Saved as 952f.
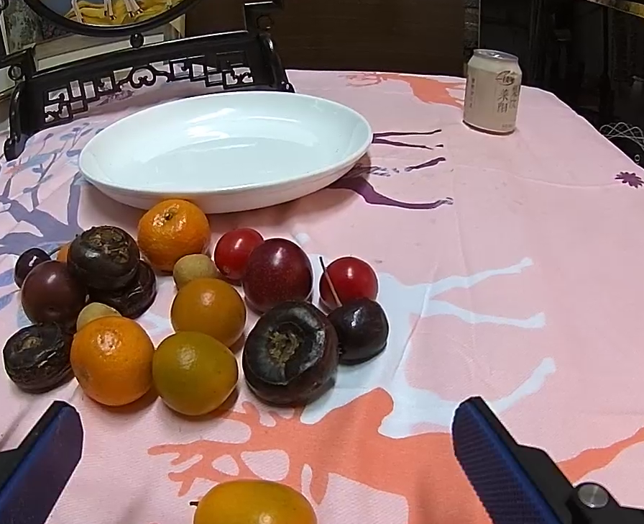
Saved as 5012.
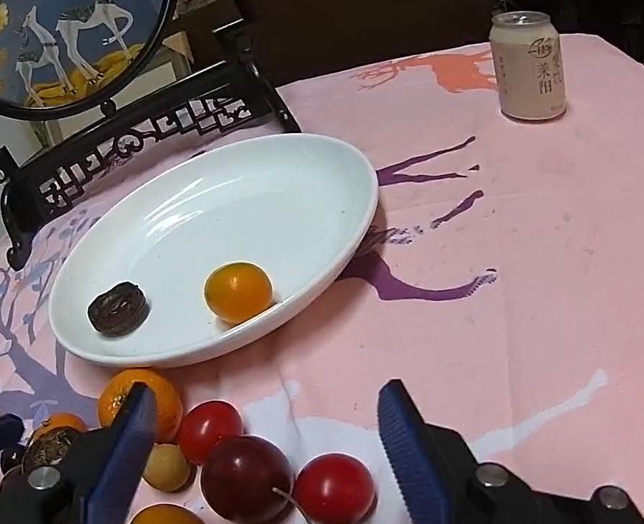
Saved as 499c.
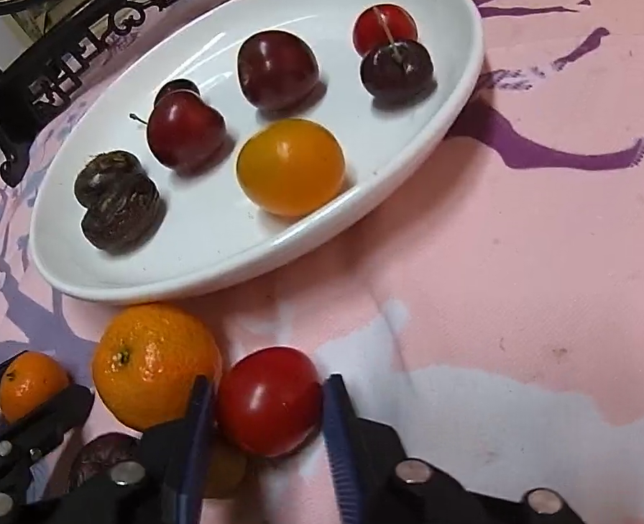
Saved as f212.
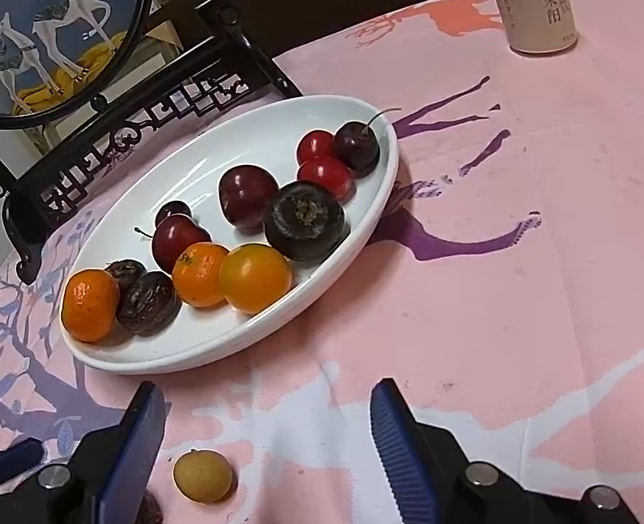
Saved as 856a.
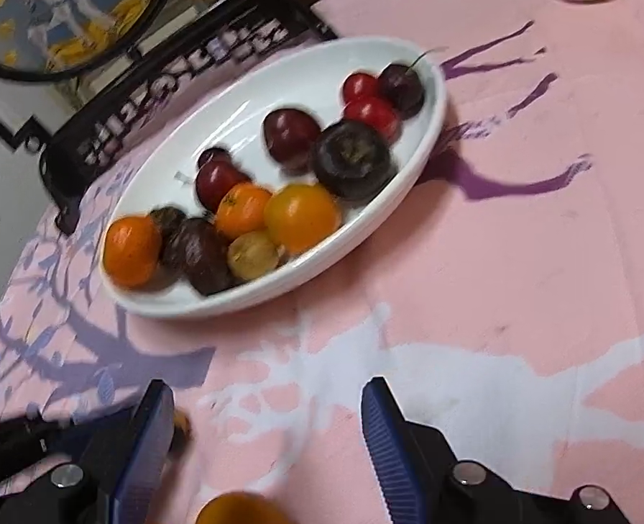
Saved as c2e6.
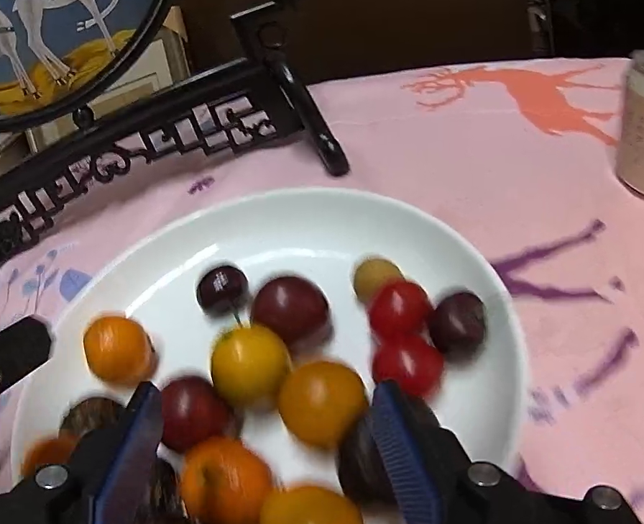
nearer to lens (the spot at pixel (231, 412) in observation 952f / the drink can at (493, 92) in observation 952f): spot at pixel (231, 412) in observation 952f
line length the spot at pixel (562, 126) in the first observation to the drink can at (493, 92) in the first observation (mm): 139
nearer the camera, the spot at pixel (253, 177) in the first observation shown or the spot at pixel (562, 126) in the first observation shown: spot at pixel (253, 177) in the first observation shown
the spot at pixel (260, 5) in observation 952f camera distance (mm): 524
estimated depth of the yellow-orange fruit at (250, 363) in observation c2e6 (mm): 175
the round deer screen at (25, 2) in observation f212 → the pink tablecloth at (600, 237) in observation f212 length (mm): 543
